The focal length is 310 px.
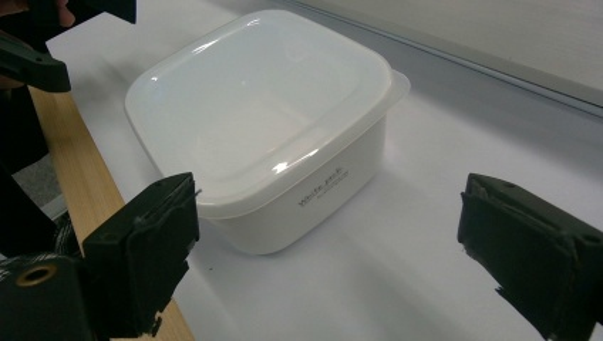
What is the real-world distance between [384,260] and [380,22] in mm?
197

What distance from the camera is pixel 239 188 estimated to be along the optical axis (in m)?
0.12

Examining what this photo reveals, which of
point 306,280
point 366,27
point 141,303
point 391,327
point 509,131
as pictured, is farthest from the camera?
point 366,27

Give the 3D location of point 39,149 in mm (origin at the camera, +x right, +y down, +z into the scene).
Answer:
(-899, -70, 1053)

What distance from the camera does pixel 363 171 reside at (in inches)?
6.74

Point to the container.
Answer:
(263, 121)

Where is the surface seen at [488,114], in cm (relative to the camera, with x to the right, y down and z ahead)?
(11.8, -3.5, 19.3)

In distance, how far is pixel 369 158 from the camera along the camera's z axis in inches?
6.62

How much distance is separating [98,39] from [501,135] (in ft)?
1.45

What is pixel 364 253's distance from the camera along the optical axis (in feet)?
0.52

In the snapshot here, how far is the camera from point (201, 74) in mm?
168

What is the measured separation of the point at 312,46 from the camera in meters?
0.16

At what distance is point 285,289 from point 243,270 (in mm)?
26

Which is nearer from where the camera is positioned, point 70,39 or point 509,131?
point 509,131

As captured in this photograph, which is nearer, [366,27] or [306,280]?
[306,280]

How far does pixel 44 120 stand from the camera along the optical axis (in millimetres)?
320

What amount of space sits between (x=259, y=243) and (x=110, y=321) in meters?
0.10

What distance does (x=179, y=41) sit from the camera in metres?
0.33
